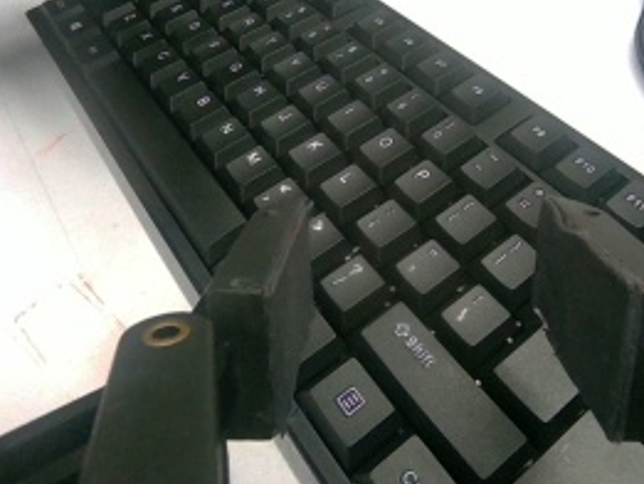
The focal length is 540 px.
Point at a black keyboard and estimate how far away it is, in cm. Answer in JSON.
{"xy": [270, 92], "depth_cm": 19.7}
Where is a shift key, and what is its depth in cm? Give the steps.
Pixel: (470, 433)
Endpoints: (371, 324), (505, 473)
Apparent size = sqrt((505 - 371)^2 + (473 - 324)^2) = 200 px
Physical size ≈ 4.6 cm
Distance = focal length * physical size / apparent size = 540 * 4.6 / 200 = 12.4 cm
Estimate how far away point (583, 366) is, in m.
0.084
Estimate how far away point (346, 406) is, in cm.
12.7
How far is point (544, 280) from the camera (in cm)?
9.8
